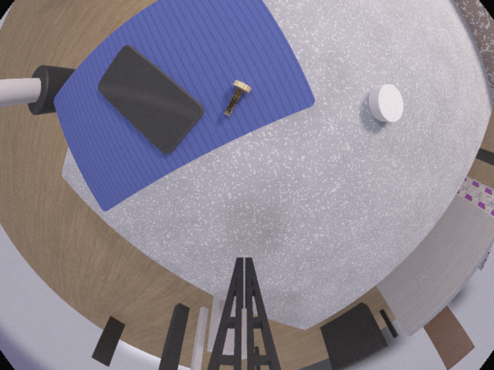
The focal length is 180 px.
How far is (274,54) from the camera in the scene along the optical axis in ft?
0.550

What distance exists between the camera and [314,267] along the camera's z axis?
280 millimetres

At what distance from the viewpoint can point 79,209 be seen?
3.493 feet

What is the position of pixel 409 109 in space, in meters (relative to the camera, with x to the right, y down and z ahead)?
(0.246, -0.114, 0.186)

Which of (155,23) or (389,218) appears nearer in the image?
(155,23)

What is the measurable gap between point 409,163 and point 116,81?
1.427 ft

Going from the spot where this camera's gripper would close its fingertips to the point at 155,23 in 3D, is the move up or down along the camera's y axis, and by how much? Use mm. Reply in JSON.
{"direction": "up", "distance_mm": 251}

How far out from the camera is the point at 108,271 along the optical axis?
51.54 inches

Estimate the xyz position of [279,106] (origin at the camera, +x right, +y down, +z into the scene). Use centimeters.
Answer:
(3.6, -8.7, 19.0)

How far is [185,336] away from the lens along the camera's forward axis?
69.62 inches

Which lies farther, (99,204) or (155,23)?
(99,204)

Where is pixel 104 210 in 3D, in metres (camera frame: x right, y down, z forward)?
(-0.229, 0.041, 0.232)

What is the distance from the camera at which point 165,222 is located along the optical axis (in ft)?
0.787

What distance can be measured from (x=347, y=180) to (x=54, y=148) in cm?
181.5

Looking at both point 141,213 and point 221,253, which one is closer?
point 141,213

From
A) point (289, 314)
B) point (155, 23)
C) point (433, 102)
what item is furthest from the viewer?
point (289, 314)

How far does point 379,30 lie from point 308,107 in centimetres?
17.8

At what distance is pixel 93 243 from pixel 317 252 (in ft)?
5.924

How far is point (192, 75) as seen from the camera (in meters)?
0.174

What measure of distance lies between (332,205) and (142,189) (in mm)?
261

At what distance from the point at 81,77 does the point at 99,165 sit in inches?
5.47

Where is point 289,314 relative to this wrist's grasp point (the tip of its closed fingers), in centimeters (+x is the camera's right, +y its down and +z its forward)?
(9.8, 23.6, 21.2)

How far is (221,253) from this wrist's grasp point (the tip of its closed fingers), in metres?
0.150

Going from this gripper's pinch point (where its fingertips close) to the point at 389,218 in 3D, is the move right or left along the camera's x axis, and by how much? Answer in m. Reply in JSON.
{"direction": "right", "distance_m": 0.250}

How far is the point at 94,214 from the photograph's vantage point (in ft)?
3.549

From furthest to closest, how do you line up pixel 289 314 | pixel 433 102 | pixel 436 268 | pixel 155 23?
pixel 436 268 > pixel 289 314 > pixel 433 102 > pixel 155 23

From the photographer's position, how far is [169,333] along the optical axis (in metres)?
1.115
